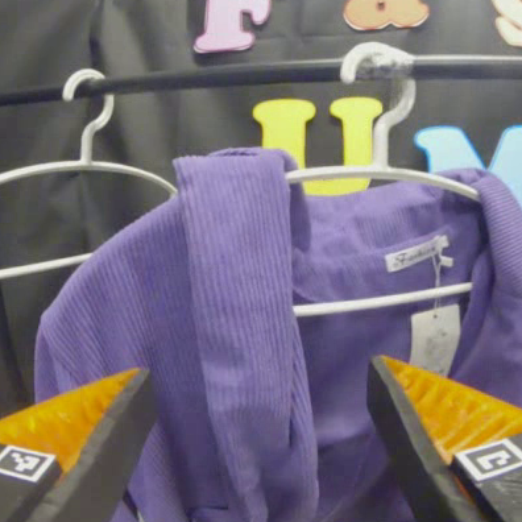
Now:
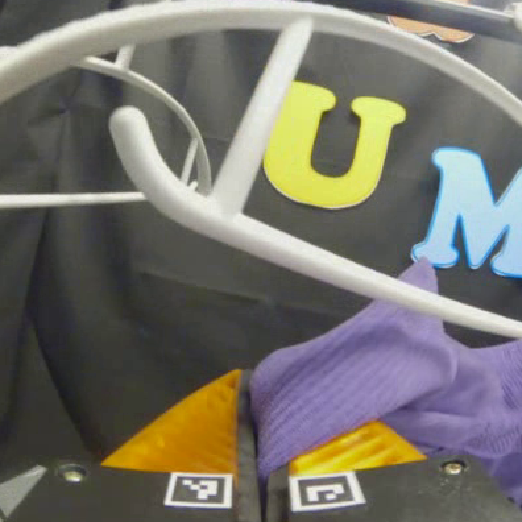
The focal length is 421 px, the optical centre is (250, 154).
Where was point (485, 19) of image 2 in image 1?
[322, 69]
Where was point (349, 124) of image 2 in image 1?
[333, 127]
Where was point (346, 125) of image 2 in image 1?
[329, 129]
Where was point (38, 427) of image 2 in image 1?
hidden
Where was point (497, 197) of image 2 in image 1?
[487, 162]
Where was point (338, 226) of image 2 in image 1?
hidden
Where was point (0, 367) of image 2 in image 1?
hidden
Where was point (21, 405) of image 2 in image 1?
hidden
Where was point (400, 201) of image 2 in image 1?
hidden
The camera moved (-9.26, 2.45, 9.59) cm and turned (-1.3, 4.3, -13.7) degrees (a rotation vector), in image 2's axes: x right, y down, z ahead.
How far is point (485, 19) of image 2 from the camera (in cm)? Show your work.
Match in image 1: (322, 69)
Lens distortion: too large to triangulate
Depth ≈ 21.0 cm
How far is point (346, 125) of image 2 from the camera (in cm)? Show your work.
Match in image 1: (329, 129)
Lens distortion: small
With the camera's turn undone = (329, 129) rotated by (1.3, -4.3, 13.7) degrees = (302, 135)
Disparity in x = 302 - 346 = -44 px
Pixels from centre = 302 - 250 = 52 px
Depth = (focal length * move right - pixels from centre * move ahead) / disparity = (421 * (-9.26) - 52 * 9.59) / (-44) = (-3898.46 - 498.68) / (-44) = -4397.14 / (-44) = 99.9 cm
